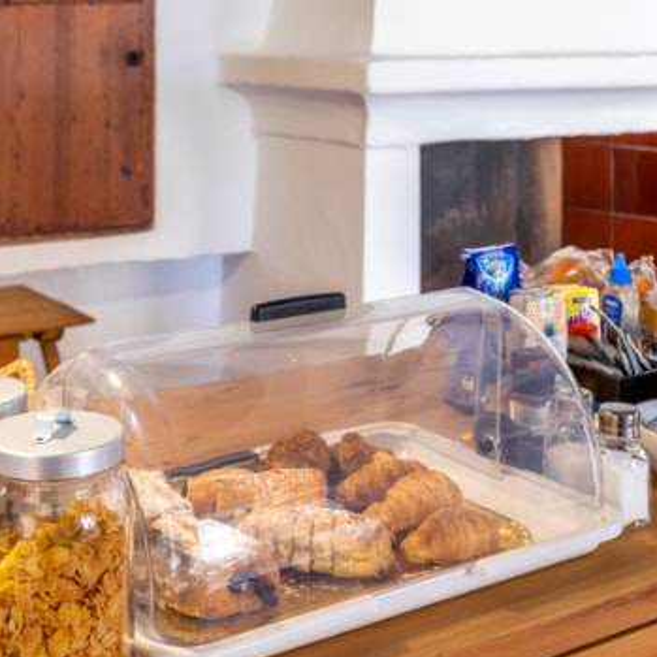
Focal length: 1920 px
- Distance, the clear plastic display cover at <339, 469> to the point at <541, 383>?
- 0.25 m
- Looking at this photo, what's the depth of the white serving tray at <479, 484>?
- 1.82 m
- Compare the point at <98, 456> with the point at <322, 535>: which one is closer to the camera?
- the point at <98, 456>
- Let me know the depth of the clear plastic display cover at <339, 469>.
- 1.75 m
